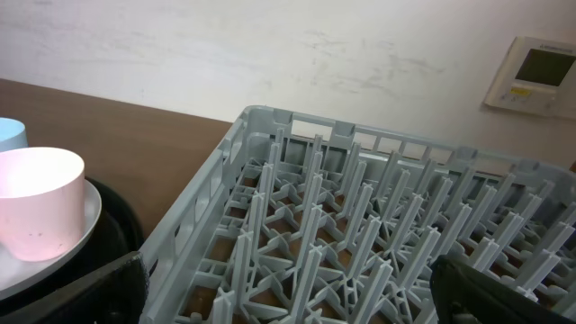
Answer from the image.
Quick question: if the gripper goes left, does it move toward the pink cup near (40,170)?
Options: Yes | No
Yes

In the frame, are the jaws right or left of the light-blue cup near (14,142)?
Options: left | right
right

